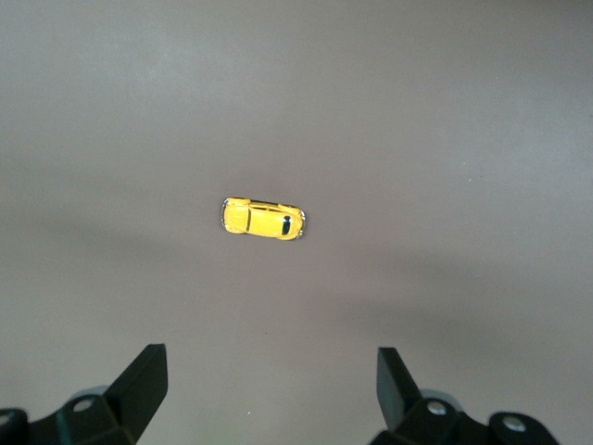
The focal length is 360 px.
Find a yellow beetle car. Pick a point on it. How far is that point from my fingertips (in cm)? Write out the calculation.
Where the fingertips would meet: pixel (275, 354), depth ≈ 16.4 cm
Yellow beetle car: pixel (281, 222), depth ≈ 46.6 cm
Ahead = object depth − fingertip depth = 46.6 − 16.4 = 30.2 cm
Right of the fingertips ≈ -1.2 cm
Down from the fingertips ≈ -6.2 cm
Straight-line distance = √(ahead² + right² + down²) = √(30.2² + (-1.2)² + (-6.2)²) = 30.9 cm
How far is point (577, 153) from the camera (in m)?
0.461
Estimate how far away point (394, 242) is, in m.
0.499
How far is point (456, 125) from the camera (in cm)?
46.3
